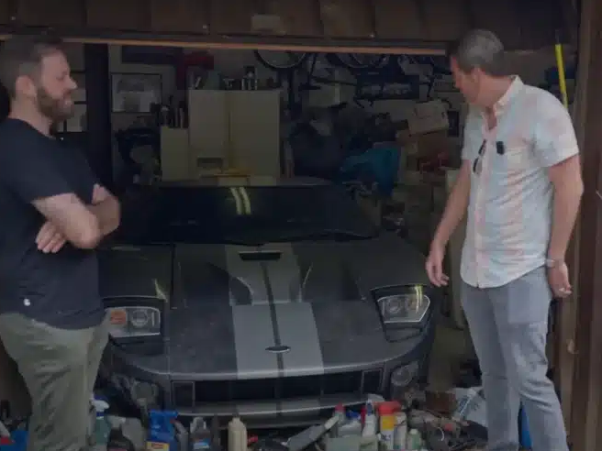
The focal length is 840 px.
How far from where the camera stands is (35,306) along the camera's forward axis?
2.73 meters

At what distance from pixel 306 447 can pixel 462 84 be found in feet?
5.88

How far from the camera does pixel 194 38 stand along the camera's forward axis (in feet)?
11.4

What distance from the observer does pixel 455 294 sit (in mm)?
5860

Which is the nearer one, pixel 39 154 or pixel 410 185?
pixel 39 154

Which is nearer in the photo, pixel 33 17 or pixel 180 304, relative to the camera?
pixel 33 17

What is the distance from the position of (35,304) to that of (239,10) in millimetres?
1525

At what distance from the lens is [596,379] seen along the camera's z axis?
3.50 metres

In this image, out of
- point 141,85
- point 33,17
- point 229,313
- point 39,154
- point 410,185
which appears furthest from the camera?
point 141,85

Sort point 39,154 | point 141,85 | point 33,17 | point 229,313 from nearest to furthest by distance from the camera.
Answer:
1. point 39,154
2. point 33,17
3. point 229,313
4. point 141,85

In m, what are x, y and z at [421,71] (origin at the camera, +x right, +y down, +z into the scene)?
(1.39, -1.77, 9.65)

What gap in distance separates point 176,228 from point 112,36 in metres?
1.60

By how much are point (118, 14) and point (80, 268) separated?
1.18 meters

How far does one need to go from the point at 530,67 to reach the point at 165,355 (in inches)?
84.3

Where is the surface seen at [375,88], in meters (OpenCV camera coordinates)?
(0.86, -1.58, 9.71)

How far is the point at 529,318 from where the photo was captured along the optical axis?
2.90 metres

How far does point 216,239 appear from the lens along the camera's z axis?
4.73 metres

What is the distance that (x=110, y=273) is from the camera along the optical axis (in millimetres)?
4237

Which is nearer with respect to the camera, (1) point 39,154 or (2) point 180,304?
(1) point 39,154

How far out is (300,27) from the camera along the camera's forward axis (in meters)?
3.52

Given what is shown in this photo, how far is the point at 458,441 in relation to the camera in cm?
383

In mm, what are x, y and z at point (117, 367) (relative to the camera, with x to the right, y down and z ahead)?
(-823, 639, 3856)

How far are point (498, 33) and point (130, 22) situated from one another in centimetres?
156
